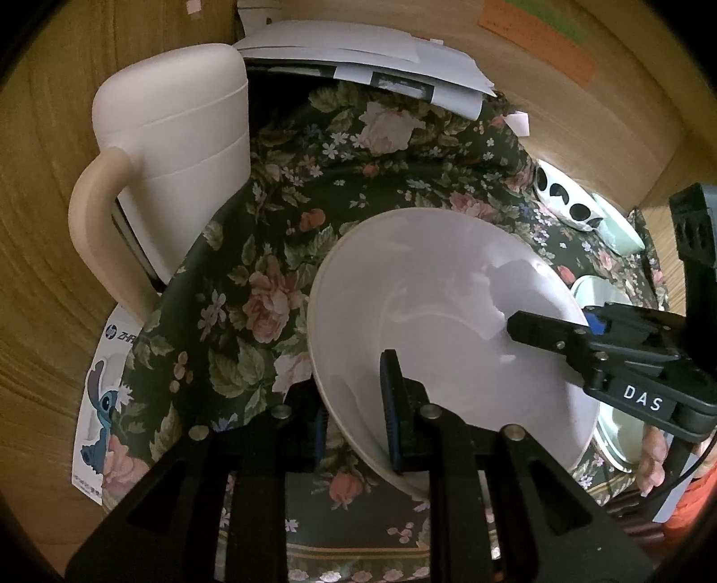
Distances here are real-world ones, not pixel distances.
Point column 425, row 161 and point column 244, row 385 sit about 27.1 cm from each other.
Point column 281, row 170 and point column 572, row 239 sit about 37.2 cm from each other.
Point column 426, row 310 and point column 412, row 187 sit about 14.9 cm from each other.
